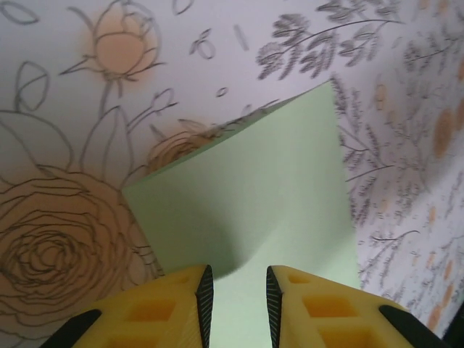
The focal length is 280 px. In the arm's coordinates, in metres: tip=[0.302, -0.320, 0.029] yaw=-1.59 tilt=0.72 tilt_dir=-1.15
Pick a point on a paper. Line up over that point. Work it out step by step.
Paper: pixel (254, 202)
Spot straight below the gripper: (221, 265)
Error right in the image ≈ 0.015 m
Error up in the image ≈ 0.021 m
Image right, in the arm's axes = (cos(yaw), sin(yaw)) = (cos(-1.59), sin(-1.59)) = (-0.019, -1.000)
Image up, in the arm's axes = (-sin(yaw), cos(yaw)) = (1.000, -0.019)
Move = error right × image right + error up × image up = 0.015 × (-0.019, -1.000) + 0.021 × (1.000, -0.019) = (0.021, -0.015) m
Goal = tip + move = (0.302, -0.320) + (0.021, -0.015) = (0.323, -0.335) m
Length of the move = √(0.021² + (-0.015)²) = 0.026 m
Lined up before moving (within 0.02 m)? 0.026 ≥ 0.02, so no
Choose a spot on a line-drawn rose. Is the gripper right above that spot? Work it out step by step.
Line-drawn rose: pixel (126, 39)
Spot straight below the gripper: (221, 265)
Error right in the image ≈ -0.029 m
Error up in the image ≈ 0.072 m
Image right, in the arm's axes = (cos(yaw), sin(yaw)) = (cos(-1.59), sin(-1.59)) = (-0.019, -1.000)
Image up, in the arm's axes = (-sin(yaw), cos(yaw)) = (1.000, -0.019)
Move = error right × image right + error up × image up = -0.029 × (-0.019, -1.000) + 0.072 × (1.000, -0.019) = (0.073, 0.028) m
Goal = tip + move = (0.302, -0.320) + (0.073, 0.028) = (0.375, -0.292) m
Length of the move = √(0.073² + 0.028²) = 0.078 m
Lined up (within 0.02 m)? 0.078 ≥ 0.02, so no
